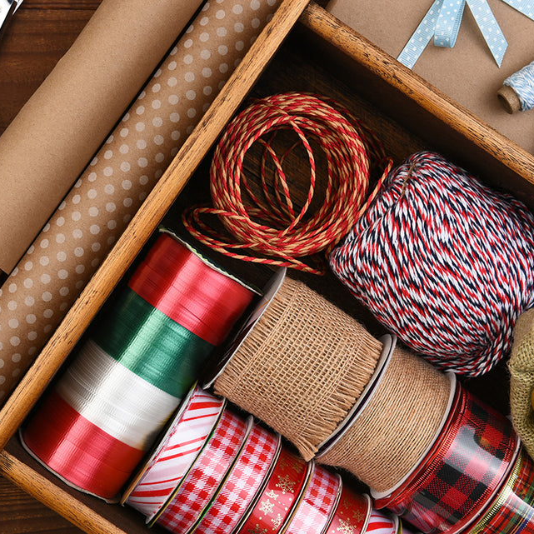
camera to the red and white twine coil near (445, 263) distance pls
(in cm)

37.0 cm

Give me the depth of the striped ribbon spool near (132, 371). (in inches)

14.8 in

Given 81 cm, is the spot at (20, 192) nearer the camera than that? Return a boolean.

true

